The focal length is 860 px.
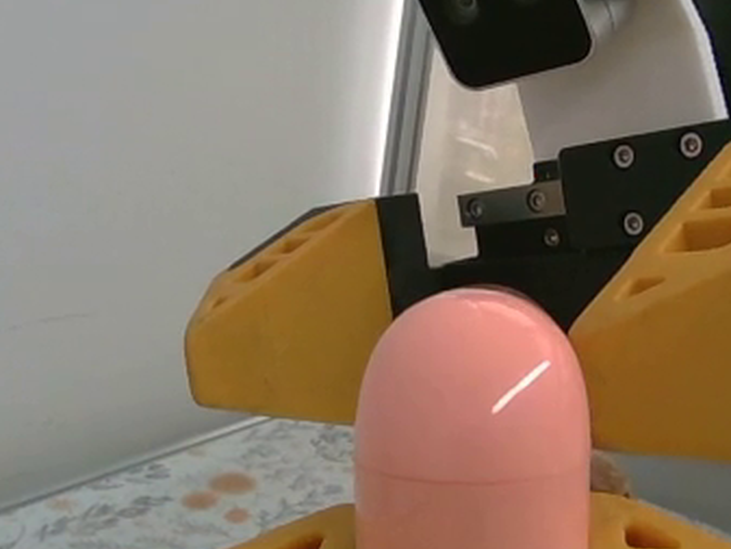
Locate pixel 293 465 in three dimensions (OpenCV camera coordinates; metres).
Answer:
(-0.064, 0.175, 0.808)

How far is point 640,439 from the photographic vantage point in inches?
4.20

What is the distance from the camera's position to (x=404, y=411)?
2.77 inches

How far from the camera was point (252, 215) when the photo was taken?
89.2cm

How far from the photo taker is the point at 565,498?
70mm

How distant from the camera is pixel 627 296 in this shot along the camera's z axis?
0.11 m

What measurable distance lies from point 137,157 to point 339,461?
1.100 ft

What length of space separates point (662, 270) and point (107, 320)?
2.394 feet

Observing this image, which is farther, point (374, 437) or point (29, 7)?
point (29, 7)

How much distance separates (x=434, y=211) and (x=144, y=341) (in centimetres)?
38.0

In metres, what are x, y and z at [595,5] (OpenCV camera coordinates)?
(0.050, -0.058, 0.178)

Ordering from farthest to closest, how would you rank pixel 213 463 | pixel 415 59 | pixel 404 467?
pixel 415 59 > pixel 213 463 > pixel 404 467

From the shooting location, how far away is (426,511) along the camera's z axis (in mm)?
69

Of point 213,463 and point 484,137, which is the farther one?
point 484,137

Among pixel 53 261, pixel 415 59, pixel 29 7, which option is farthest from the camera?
pixel 415 59

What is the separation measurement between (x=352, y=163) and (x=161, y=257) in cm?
26.5

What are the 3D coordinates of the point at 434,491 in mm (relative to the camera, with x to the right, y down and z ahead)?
(6, 17, 68)

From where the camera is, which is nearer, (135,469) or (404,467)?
(404,467)

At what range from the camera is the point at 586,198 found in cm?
18.9

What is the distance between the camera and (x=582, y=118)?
0.20 metres

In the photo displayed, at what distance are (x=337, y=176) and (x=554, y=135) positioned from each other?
0.77 meters

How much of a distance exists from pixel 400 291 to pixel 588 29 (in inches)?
3.10

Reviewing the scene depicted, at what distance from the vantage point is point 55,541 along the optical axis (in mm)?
653
